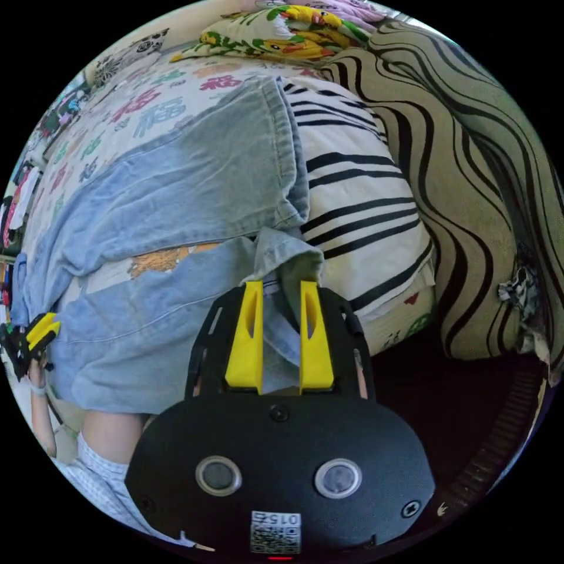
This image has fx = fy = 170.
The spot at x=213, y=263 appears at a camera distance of 0.194 m.
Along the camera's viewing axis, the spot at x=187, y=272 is 0.193 m out.
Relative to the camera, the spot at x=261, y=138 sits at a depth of 0.128 m.
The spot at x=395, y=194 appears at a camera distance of 0.146 m.
